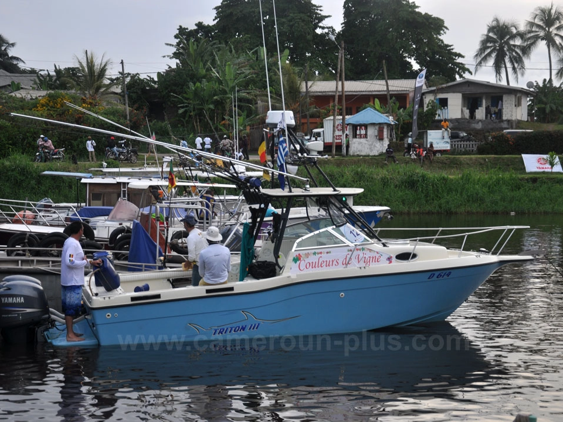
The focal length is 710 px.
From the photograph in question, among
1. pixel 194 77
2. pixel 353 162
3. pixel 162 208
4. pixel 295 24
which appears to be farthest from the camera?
pixel 295 24

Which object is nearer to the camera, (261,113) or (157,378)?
(157,378)

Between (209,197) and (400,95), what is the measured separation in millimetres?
37578

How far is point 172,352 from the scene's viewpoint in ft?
34.5

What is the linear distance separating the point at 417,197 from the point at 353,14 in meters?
32.5

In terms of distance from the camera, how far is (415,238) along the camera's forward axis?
11.2 meters

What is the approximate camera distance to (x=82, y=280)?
1040cm

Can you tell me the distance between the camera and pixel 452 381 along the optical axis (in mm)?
9187

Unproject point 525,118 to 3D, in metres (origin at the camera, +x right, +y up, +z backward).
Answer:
(18.61, 7.04, -53.68)

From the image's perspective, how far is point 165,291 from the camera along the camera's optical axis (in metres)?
10.3

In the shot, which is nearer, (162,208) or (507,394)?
(507,394)

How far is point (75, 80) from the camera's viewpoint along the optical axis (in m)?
45.2

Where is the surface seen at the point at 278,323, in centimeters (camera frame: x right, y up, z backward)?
(-4, -169, -1058)

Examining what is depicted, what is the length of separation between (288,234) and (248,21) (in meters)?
49.3

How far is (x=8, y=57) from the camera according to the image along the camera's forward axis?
74.6 meters

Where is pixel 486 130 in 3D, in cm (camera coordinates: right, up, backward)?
(1386, 545, -4767)

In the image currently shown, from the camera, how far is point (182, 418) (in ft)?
26.3

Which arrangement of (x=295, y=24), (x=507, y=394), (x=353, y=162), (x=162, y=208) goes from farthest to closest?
(x=295, y=24) → (x=353, y=162) → (x=162, y=208) → (x=507, y=394)

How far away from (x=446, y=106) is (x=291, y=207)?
41861 mm

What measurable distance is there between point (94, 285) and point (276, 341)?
319cm

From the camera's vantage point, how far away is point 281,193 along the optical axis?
35.2 ft

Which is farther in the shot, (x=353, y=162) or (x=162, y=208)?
(x=353, y=162)

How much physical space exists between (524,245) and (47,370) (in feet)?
51.0
